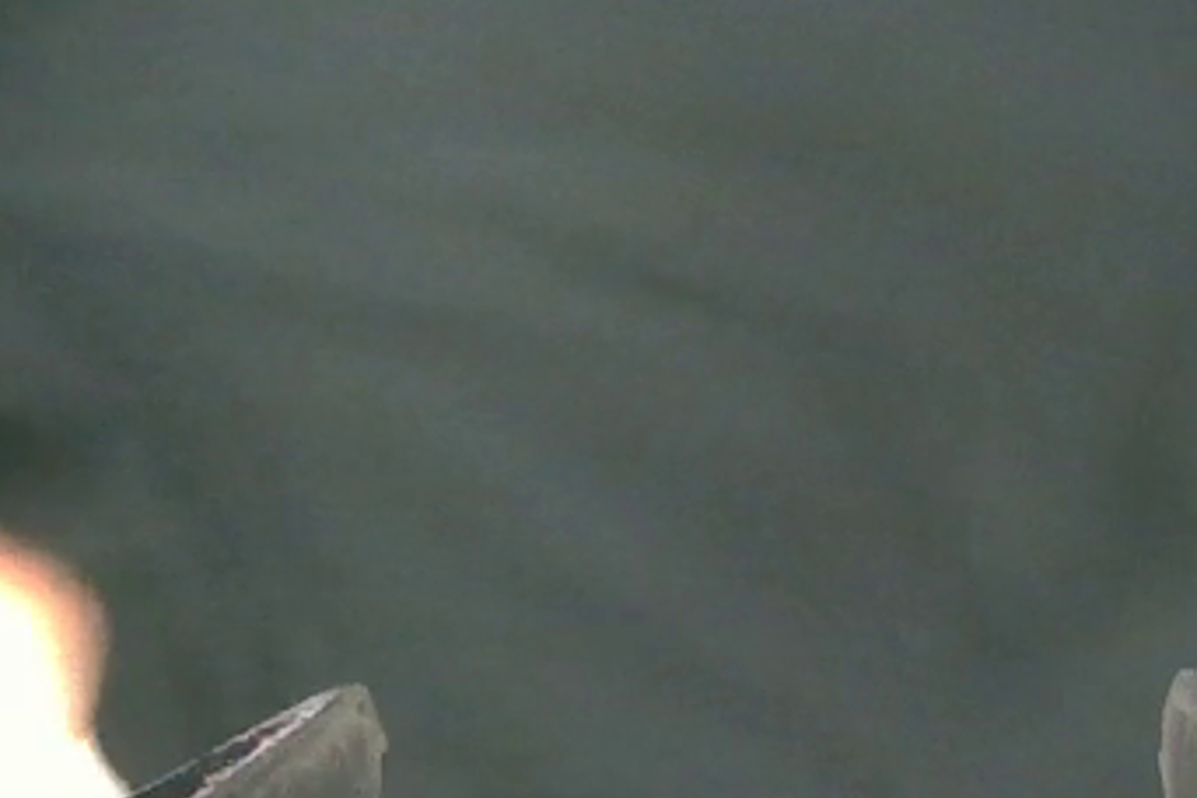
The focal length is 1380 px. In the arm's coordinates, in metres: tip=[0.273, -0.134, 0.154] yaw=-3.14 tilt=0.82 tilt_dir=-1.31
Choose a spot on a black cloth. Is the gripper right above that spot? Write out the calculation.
Black cloth: at (726, 253)
Going straight down, the gripper lands at: (955, 571)
Error right in the picture ~ -0.050 m
Error up in the picture ~ 0.068 m
Picture right, in the arm's axes = (cos(yaw), sin(yaw)) = (cos(-3.14), sin(-3.14)) = (-1.000, -0.002)
Picture up, in the arm's axes = (-sin(yaw), cos(yaw)) = (0.002, -1.000)
Move = error right * picture right + error up * picture up = -0.050 * (-1.000, -0.002) + 0.068 * (0.002, -1.000) = (0.050, -0.068) m
Target = tip + move = (0.273, -0.134) + (0.050, -0.068) = (0.323, -0.202) m
Distance to move = sqrt(0.050**2 + (-0.068)**2) = 0.084 m
Lined up (within 0.02 m)? 0.084 >= 0.02, so no
